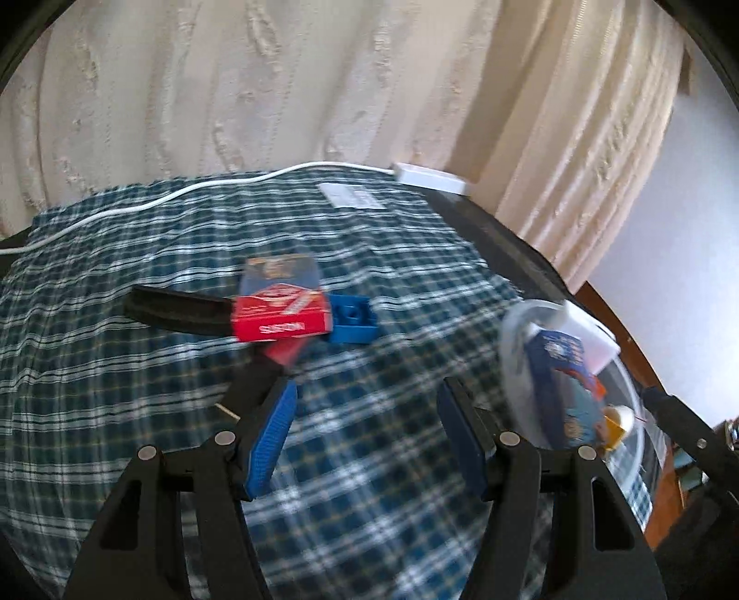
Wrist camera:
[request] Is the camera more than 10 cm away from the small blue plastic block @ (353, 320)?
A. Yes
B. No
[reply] A
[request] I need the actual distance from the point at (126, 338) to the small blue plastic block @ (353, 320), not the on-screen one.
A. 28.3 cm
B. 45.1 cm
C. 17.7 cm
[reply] C
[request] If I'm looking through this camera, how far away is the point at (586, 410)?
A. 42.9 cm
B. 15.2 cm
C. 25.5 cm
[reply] B
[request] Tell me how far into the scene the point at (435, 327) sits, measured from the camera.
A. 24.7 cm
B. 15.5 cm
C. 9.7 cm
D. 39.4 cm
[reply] A
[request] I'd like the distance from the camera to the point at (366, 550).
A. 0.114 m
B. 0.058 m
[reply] A
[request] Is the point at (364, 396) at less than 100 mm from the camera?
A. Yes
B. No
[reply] B
